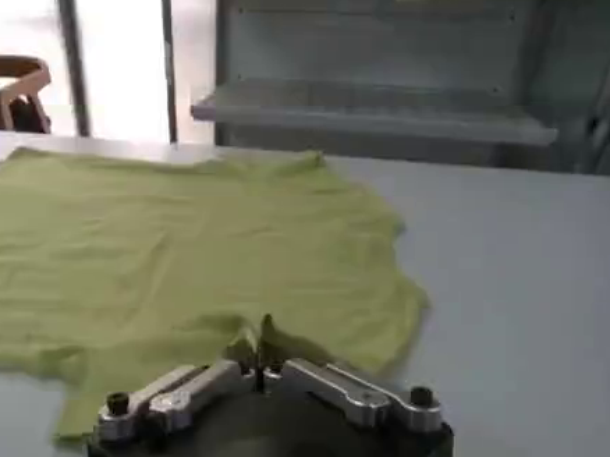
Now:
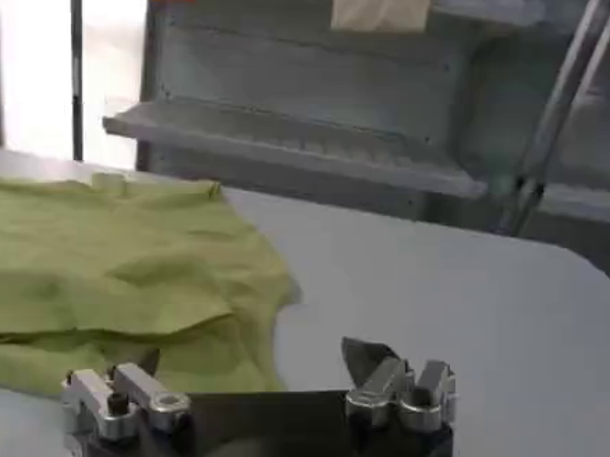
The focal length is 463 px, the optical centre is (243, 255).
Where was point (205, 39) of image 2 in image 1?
[271, 21]
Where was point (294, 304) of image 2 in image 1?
[401, 238]
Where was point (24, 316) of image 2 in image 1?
[223, 253]
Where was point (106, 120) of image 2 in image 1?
[193, 108]
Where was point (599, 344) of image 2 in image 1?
out of view
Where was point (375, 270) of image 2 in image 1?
[463, 209]
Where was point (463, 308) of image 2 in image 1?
[539, 231]
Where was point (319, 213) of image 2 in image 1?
[408, 169]
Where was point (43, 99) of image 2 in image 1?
[124, 94]
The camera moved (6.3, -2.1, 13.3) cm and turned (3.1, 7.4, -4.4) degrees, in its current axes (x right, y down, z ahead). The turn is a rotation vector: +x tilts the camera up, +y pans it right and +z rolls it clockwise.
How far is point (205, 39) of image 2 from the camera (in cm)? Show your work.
In image 1: (271, 21)
Lens distortion: small
Without the rotation = (271, 21) rotated by (-3.1, -7.4, 4.4) degrees = (228, 53)
Disparity in x = 228 − 205 = 23 px
Pixels from centre = 228 − 243 = -15 px
Depth = (focal length × move right − pixels from centre × move ahead) ÷ disparity = (463 × 6.3 − (-15) × 13.3) ÷ 23 = (2916.9 − (-199.5)) ÷ 23 = 3116.4 ÷ 23 = 135.5 cm
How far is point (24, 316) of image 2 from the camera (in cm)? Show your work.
In image 1: (223, 253)
Lens distortion: small
Without the rotation = (223, 253) rotated by (-3.1, -7.4, 4.4) degrees = (162, 274)
Disparity in x = 162 − 24 = 138 px
Pixels from centre = 162 − 243 = -81 px
Depth = (focal length × move right − pixels from centre × move ahead) ÷ disparity = (463 × 6.3 − (-81) × 13.3) ÷ 138 = (2916.9 − (-1077.3)) ÷ 138 = 3994.2 ÷ 138 = 28.9 cm
